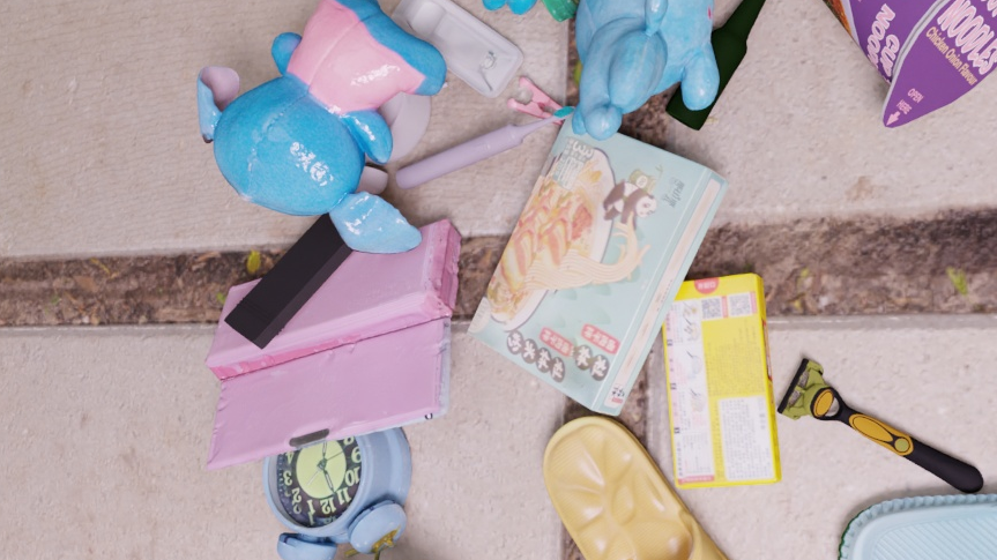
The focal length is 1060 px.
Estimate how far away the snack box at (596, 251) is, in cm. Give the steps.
Edges: (651, 145), (540, 379)
Real size across the line of sight ≈ 19.7 cm
Size in pixels = √((651 - 540)² + (379 - 145)²) = 259 px
Distance = focal length × real size / size in pixels = 1060 × 19.7 / 259 = 80.6 cm
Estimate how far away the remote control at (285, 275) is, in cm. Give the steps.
Edges: (337, 230), (240, 334)
Real size across the line of sight ≈ 12.0 cm
Size in pixels = √((337 - 240)² + (334 - 230)²) = 142 px
Distance = focal length × real size / size in pixels = 1060 × 12.0 / 142 = 89.6 cm
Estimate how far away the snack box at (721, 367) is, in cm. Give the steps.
Edges: (708, 277), (728, 485)
Real size across the line of sight ≈ 15.3 cm
Size in pixels = √((728 - 708)² + (485 - 277)²) = 209 px
Distance = focal length × real size / size in pixels = 1060 × 15.3 / 209 = 77.6 cm
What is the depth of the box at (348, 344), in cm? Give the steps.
Edges: (206, 362), (455, 303)
Real size across the line of sight ≈ 20.8 cm
Size in pixels = √((455 - 206)² + (362 - 303)²) = 256 px
Distance = focal length × real size / size in pixels = 1060 × 20.8 / 256 = 86.1 cm
